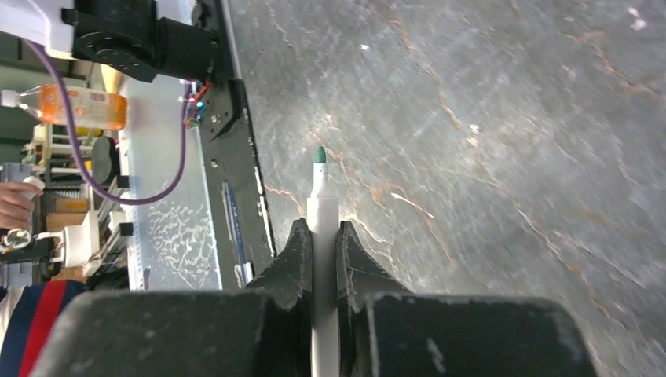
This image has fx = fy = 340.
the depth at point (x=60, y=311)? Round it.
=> Maybe 87 cm.
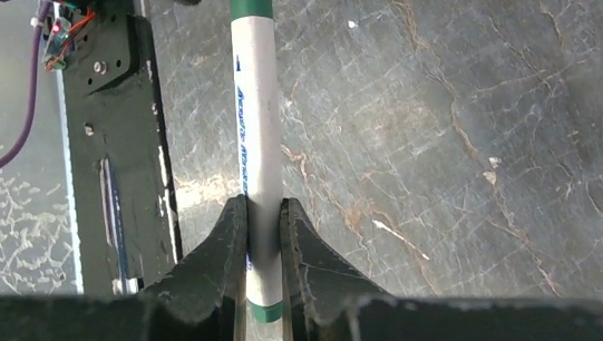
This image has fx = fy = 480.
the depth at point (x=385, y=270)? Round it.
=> Maybe 25 cm.
